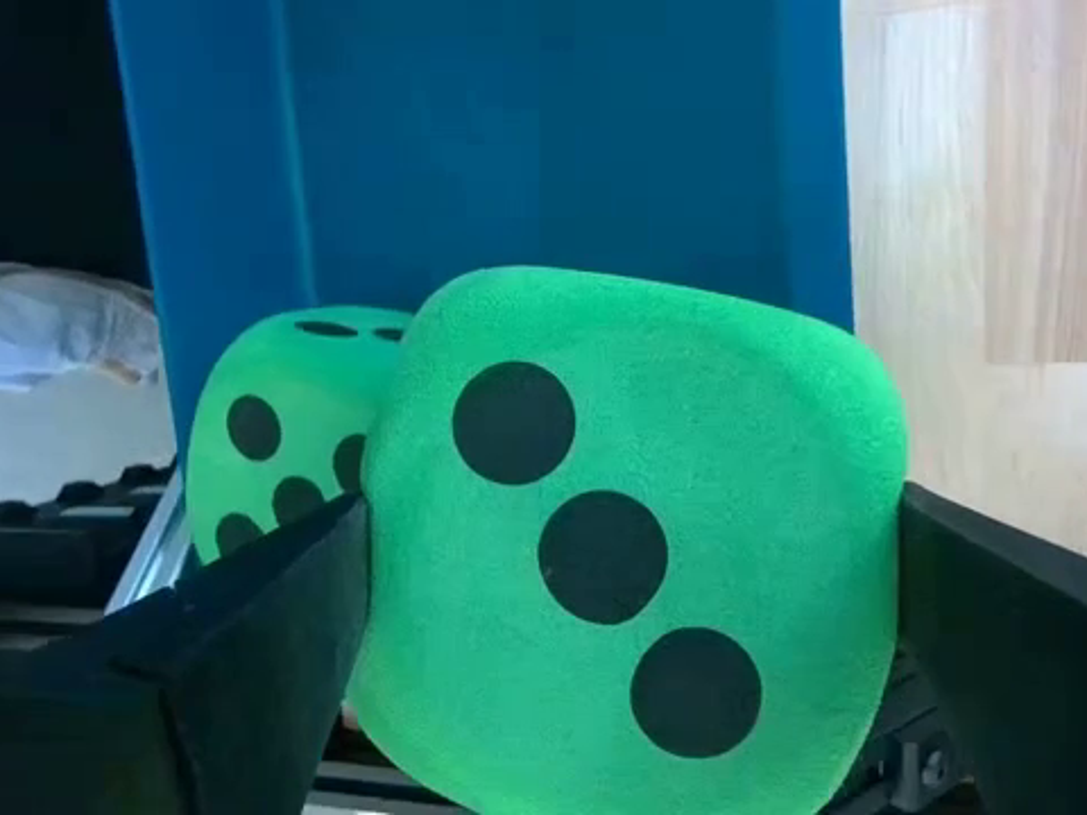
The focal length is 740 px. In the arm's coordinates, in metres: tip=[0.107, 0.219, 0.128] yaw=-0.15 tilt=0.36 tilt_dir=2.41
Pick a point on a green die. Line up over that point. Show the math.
Green die: at (632, 555)
Where the gripper would land: (642, 529)
Offset right in the image ≈ 0.001 m
Offset up in the image ≈ 0.000 m
Image right, in the arm's axes = (cos(yaw), sin(yaw)) = (cos(-0.15), sin(-0.15)) = (0.989, -0.149)
Image up, in the arm's axes = (-sin(yaw), cos(yaw)) = (0.149, 0.989)
Move = offset right × image right + offset up × image up = 0.001 × (0.989, -0.149) + 0.000 × (0.149, 0.989) = (0.001, 0.000) m
New position = tip + move = (0.107, 0.219) + (0.001, 0.000) = (0.108, 0.219) m
Length of the move = √(0.001² + 0.000²) = 0.001 m
Lined up to begin with (within 0.02 m)? 0.001 < 0.02, so yes
